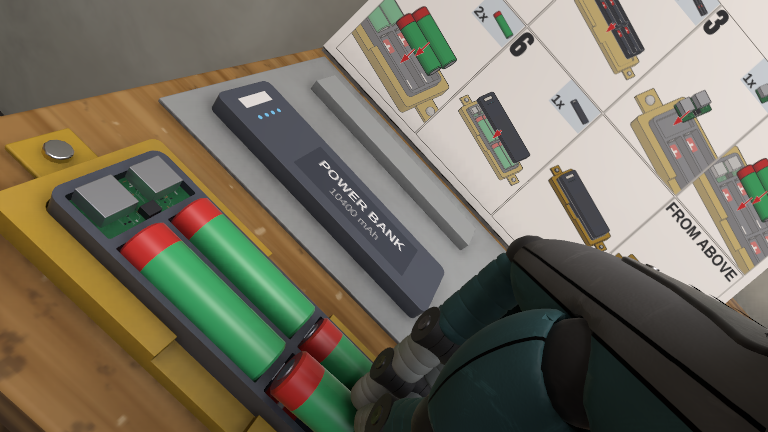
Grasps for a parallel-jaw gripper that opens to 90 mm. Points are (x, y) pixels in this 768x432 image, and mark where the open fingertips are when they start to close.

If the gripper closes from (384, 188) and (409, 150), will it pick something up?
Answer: Yes

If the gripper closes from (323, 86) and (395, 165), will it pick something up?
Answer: No

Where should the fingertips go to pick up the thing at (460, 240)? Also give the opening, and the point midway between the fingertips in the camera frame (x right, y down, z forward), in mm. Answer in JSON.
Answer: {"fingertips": [[371, 172], [408, 150]], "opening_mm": 67, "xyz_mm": [6, -43, 321]}

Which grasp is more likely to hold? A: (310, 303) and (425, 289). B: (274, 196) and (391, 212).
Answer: B

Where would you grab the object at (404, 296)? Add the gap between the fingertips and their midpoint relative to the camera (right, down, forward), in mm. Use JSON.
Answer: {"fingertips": [[281, 215], [367, 180]], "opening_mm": 84, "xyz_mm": [-33, -12, 250]}

